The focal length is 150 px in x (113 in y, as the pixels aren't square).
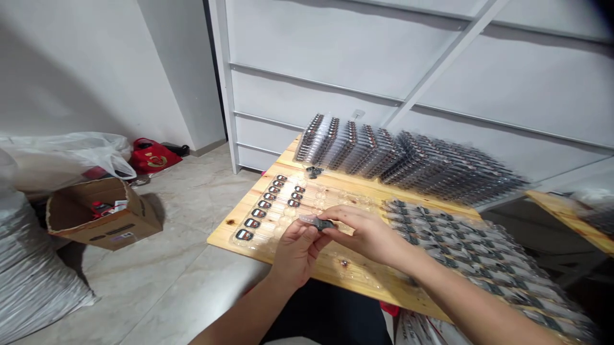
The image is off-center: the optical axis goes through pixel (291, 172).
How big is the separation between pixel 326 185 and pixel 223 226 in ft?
1.133

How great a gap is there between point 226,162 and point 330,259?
168.5cm

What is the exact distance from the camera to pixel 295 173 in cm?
54.5

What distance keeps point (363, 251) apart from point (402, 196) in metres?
0.498

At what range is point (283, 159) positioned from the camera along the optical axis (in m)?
0.623

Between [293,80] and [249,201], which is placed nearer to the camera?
[249,201]

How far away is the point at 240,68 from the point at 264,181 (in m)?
0.810

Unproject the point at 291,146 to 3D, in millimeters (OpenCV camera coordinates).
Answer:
(-1, -159, 706)

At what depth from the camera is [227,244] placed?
319mm

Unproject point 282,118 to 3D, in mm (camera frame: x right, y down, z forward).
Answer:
(-57, -444, 951)

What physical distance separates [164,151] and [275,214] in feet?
4.753

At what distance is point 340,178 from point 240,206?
1.235 feet

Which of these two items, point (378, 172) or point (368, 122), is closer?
point (378, 172)

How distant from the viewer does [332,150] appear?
542 mm

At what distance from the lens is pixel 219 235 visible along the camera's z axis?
333 millimetres

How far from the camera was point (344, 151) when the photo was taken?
1.760ft

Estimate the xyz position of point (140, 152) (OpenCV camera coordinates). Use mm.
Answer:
(-1191, -205, 1201)

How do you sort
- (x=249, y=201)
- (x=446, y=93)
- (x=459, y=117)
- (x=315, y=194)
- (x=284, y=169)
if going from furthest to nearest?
1. (x=446, y=93)
2. (x=459, y=117)
3. (x=284, y=169)
4. (x=315, y=194)
5. (x=249, y=201)

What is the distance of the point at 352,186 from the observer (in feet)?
1.818

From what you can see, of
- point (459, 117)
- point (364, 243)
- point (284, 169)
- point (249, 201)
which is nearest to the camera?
point (364, 243)

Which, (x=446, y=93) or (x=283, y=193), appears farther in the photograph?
(x=446, y=93)

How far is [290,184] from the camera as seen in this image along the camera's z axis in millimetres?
491

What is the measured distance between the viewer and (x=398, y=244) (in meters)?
0.183
